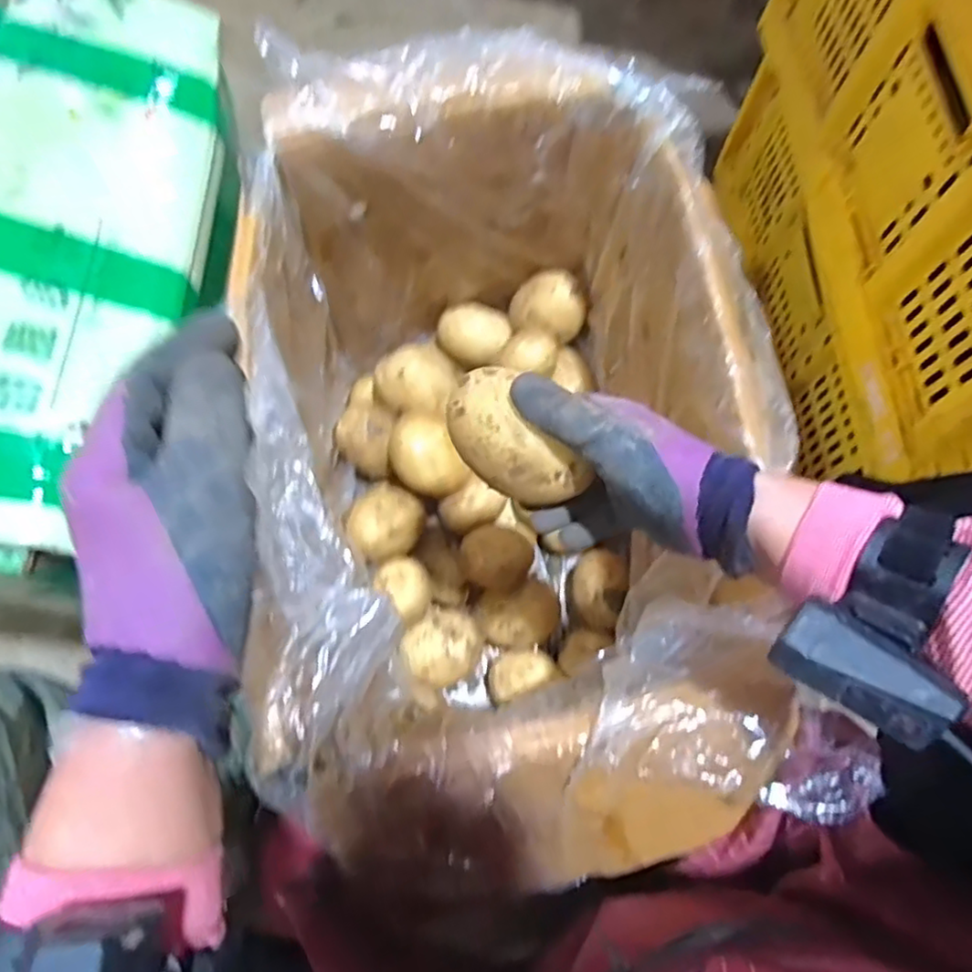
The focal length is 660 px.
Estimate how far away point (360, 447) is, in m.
0.664
